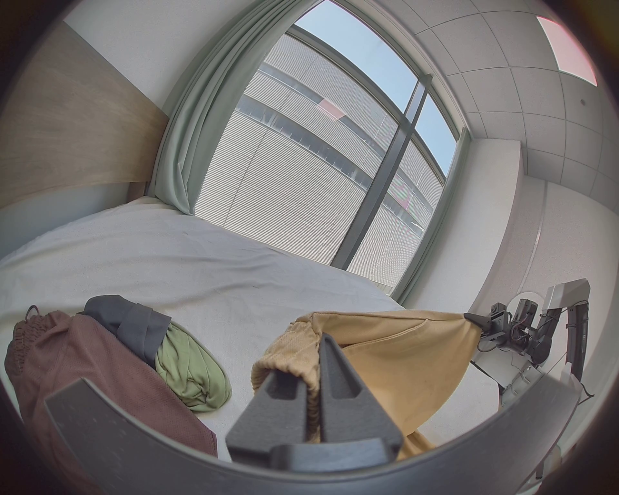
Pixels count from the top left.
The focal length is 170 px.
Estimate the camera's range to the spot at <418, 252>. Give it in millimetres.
1756
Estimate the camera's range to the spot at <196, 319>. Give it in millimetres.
298
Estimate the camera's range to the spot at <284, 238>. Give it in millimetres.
1303
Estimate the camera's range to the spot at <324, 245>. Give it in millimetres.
1498
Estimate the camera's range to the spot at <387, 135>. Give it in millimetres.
1362
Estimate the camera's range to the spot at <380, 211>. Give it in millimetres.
1492
